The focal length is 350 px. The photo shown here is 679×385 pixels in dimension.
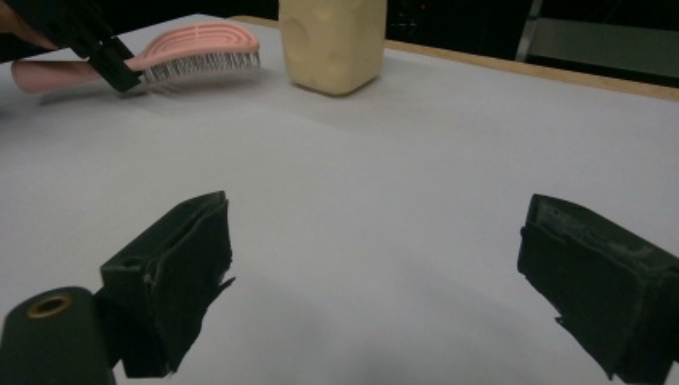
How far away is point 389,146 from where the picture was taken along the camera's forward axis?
0.882 feet

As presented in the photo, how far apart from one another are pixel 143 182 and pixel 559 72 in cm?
47.3

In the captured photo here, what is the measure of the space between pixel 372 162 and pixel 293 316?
0.425 feet

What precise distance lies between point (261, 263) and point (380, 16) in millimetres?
256

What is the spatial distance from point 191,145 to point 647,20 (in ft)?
5.625

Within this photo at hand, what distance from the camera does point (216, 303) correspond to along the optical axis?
0.548ft

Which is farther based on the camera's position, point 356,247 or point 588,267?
point 356,247

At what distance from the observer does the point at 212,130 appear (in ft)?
0.977

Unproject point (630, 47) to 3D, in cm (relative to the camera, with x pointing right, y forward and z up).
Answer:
(111.1, 131.8, 55.1)

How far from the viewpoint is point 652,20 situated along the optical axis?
1.272 meters

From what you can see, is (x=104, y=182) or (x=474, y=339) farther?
(x=104, y=182)

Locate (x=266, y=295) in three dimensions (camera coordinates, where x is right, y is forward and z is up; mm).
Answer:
(-35, 170, -51)

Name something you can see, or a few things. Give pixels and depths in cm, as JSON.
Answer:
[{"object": "hairbrush", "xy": [188, 50], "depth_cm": 32.2}]

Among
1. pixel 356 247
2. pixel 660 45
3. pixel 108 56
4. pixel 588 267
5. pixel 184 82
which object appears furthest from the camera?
pixel 660 45

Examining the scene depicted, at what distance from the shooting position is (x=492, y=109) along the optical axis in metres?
0.312

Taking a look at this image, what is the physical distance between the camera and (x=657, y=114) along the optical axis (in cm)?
29.4

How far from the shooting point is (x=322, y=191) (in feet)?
0.756

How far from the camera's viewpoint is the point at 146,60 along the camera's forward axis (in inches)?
12.86
